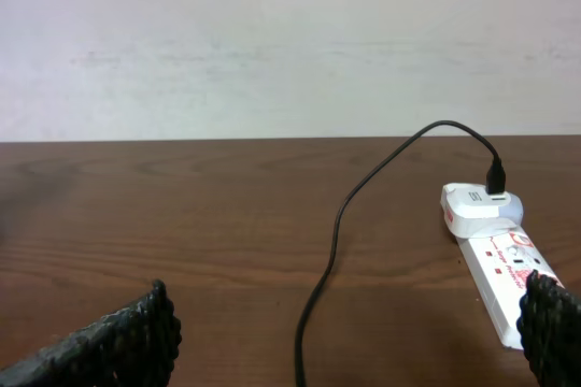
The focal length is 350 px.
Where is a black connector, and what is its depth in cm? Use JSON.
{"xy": [496, 177], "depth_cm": 33.3}
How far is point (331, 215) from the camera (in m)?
0.42
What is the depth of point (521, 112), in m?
0.59
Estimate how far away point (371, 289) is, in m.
0.32
